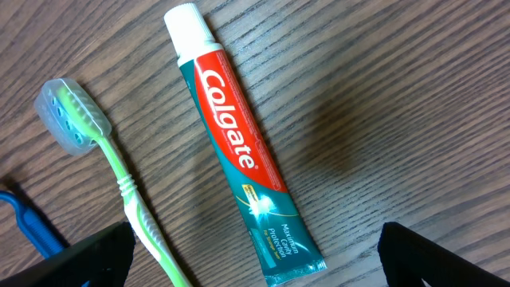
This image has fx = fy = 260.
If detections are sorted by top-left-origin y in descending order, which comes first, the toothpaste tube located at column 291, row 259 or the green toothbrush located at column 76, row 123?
the toothpaste tube
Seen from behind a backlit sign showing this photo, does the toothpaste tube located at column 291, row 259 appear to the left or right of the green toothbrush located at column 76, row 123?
left
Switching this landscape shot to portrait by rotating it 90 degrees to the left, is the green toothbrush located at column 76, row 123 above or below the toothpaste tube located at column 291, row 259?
below
